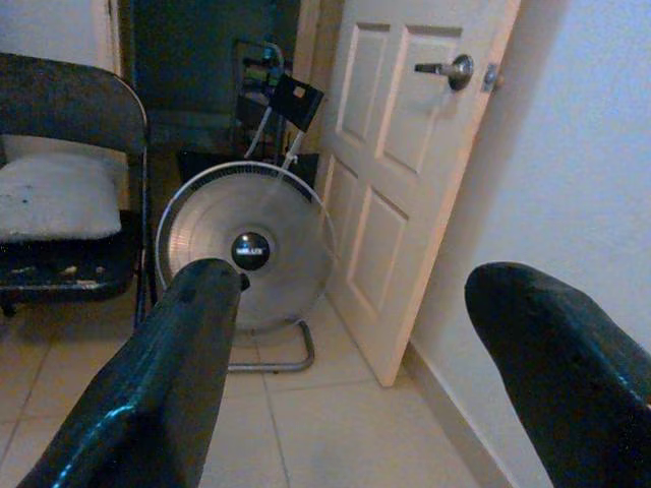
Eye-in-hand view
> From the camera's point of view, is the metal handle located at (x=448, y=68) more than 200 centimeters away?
No.
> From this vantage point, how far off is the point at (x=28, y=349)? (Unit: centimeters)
102.7 centimeters.
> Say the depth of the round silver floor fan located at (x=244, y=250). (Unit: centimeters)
96.1 centimeters.
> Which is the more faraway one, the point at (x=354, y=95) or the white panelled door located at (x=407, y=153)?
The point at (x=354, y=95).
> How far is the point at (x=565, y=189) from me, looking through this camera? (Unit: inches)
27.9 inches.
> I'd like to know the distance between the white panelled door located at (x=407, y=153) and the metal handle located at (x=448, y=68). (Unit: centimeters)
22.0 centimeters.
